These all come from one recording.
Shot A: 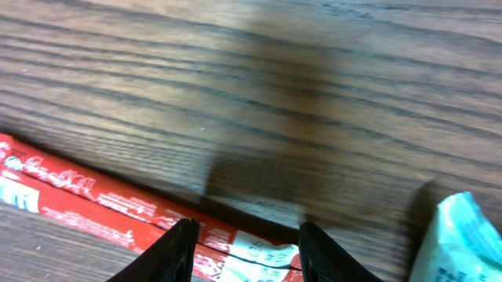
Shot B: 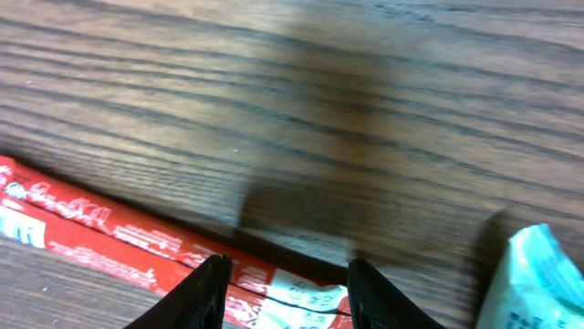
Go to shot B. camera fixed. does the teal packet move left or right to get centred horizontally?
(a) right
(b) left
b
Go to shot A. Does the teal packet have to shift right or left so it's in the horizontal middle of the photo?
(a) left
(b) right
a
